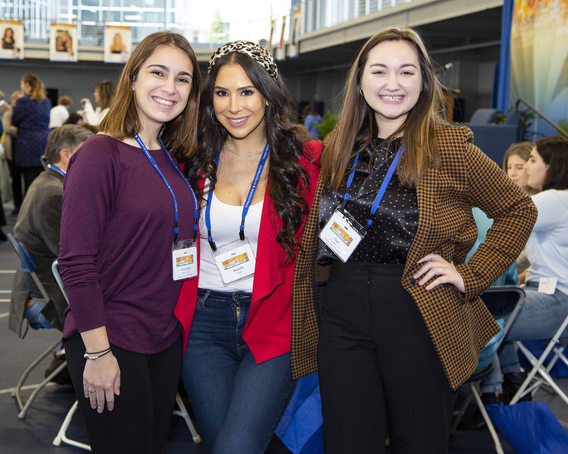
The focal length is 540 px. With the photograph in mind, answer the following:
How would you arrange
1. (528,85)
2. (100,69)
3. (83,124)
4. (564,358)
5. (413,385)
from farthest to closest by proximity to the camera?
(100,69) → (528,85) → (83,124) → (564,358) → (413,385)

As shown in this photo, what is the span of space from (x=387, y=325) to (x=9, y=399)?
265 cm

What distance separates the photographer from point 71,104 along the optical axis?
11.6 meters

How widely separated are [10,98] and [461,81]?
16.5 meters

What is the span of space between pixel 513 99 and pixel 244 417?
870 cm

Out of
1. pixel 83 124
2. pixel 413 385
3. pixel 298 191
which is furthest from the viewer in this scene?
pixel 83 124

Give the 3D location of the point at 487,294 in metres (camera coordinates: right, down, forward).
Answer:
(0.88, 0.29, 2.36)

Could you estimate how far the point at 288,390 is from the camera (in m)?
1.81

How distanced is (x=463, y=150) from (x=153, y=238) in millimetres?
945

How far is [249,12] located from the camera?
2128cm

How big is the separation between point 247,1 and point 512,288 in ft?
69.2

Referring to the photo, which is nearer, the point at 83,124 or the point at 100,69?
the point at 83,124

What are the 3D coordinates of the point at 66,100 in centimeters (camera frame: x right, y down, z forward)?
(-455, -265, 1138)

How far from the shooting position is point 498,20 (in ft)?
36.0

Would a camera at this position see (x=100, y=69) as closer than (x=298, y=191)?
No

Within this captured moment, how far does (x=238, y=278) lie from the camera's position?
1.78 meters

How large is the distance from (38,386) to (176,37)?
2209 mm

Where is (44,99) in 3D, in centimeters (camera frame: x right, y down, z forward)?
(-385, -205, 876)

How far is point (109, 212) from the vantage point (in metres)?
1.53

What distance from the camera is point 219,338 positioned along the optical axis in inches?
71.3

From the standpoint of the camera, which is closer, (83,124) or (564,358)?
(564,358)

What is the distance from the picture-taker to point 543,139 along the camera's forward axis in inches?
133

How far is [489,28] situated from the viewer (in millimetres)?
11992
